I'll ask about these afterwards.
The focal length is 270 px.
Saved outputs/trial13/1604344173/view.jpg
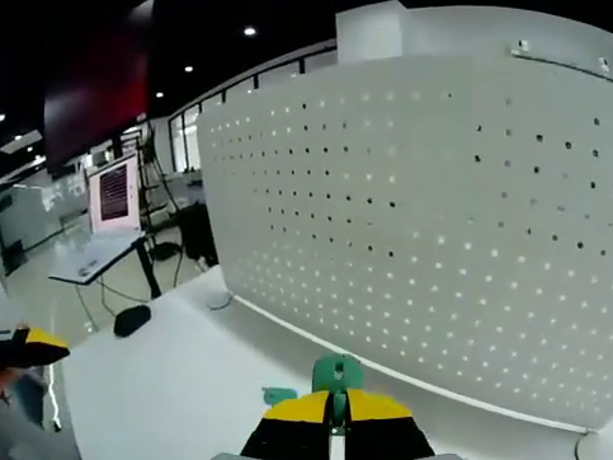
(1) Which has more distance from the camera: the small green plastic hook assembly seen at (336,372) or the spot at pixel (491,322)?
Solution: spot at pixel (491,322)
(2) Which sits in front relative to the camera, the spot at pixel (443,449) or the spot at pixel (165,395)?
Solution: spot at pixel (443,449)
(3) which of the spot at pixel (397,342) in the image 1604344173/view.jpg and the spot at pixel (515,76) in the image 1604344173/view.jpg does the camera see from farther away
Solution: spot at pixel (397,342) in the image 1604344173/view.jpg
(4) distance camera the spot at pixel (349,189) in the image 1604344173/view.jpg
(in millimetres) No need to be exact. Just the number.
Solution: 275
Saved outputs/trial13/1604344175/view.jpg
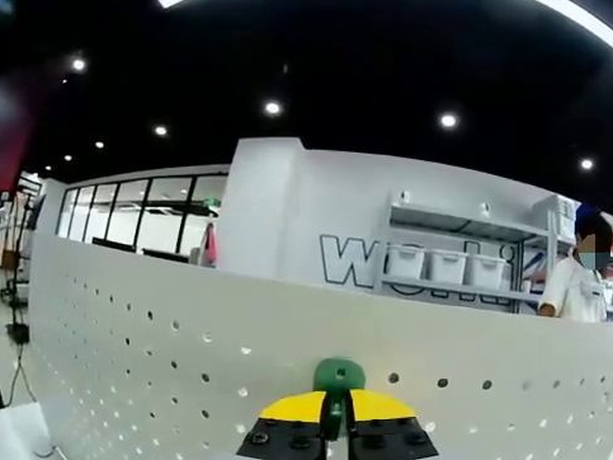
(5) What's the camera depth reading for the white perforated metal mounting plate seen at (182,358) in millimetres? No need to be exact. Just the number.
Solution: 139
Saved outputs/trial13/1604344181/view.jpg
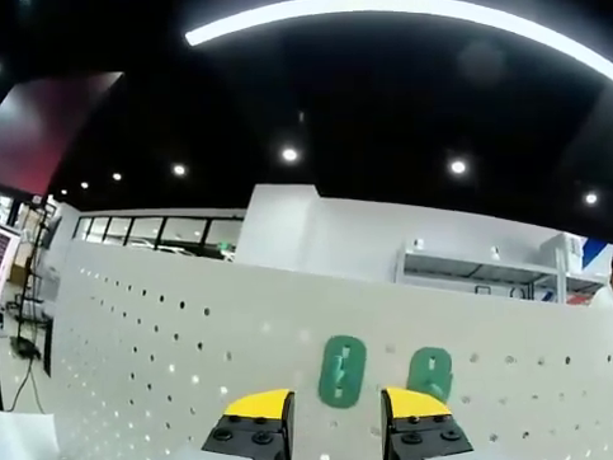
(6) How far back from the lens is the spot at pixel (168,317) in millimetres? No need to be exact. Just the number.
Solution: 187
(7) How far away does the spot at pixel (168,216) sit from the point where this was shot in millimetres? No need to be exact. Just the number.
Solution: 4339
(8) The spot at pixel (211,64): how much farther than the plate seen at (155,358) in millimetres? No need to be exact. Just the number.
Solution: 1852
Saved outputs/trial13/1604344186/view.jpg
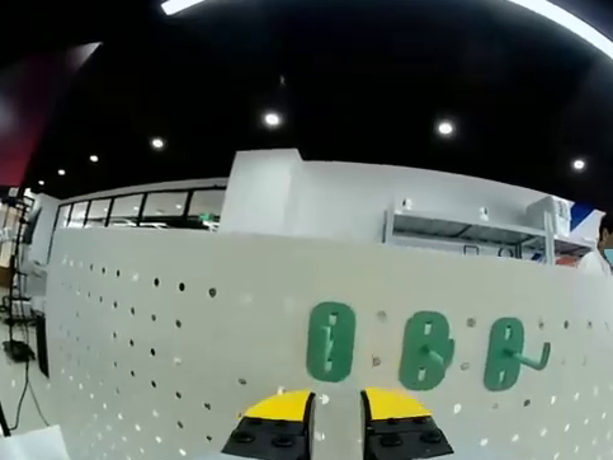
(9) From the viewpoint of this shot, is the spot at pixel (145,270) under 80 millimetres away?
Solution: No
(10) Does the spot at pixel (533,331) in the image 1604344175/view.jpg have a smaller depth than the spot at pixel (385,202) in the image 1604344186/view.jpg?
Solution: Yes
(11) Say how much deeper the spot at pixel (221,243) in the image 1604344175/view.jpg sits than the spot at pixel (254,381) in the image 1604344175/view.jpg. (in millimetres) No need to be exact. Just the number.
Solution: 2522
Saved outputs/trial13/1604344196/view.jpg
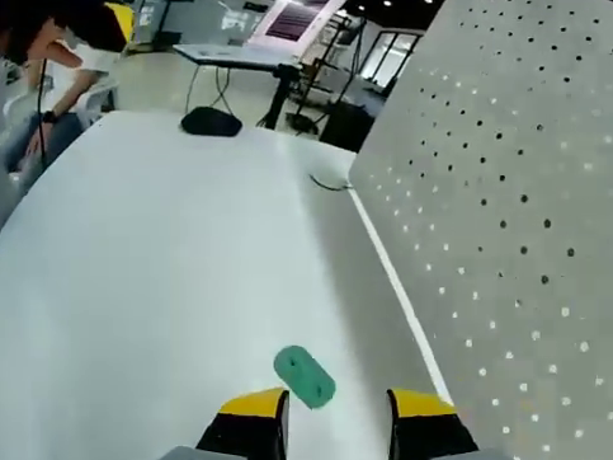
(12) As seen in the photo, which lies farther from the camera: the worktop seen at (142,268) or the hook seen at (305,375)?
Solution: worktop
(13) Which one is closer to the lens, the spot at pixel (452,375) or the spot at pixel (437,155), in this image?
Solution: spot at pixel (452,375)
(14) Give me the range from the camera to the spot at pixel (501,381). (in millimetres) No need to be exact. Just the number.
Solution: 125
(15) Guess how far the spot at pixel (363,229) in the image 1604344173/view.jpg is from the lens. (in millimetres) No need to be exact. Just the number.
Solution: 278
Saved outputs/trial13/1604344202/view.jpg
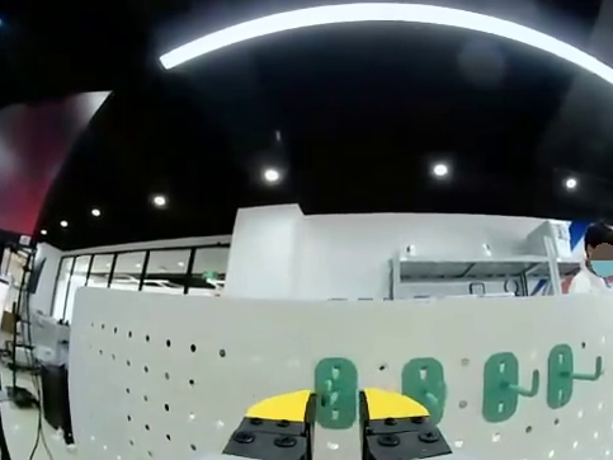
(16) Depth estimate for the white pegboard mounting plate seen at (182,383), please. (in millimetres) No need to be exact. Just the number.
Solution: 158
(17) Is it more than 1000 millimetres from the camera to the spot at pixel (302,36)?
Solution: Yes
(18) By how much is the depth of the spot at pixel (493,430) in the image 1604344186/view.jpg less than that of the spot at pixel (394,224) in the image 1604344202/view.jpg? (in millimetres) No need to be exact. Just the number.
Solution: 2697
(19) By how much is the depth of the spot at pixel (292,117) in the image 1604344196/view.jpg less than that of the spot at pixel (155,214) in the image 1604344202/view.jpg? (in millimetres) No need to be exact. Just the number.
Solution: 690
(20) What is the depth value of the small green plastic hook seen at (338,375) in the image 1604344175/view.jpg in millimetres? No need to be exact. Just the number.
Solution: 112
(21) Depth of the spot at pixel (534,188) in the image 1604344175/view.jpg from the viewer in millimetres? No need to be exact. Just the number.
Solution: 2222
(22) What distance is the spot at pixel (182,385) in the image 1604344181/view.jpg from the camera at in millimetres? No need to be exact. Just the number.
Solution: 161
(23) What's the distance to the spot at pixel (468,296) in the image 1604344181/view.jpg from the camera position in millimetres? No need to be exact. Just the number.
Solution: 135
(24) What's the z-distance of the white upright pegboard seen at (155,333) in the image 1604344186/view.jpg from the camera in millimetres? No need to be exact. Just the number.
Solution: 161
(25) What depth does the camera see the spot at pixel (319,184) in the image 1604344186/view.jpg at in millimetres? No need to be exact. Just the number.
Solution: 2861
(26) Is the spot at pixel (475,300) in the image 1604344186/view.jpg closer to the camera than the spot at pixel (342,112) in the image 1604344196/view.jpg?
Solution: Yes
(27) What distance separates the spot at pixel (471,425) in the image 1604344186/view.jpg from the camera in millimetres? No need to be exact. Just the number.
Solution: 102
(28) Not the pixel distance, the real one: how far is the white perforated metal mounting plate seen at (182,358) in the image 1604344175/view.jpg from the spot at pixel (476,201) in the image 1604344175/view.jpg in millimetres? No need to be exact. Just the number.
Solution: 2907
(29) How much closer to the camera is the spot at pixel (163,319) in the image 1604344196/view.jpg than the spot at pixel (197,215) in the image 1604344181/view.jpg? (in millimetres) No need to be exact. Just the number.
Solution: 3954
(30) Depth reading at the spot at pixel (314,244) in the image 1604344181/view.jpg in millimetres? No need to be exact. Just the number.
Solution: 2837
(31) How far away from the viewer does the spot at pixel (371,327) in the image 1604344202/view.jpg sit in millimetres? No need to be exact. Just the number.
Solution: 145
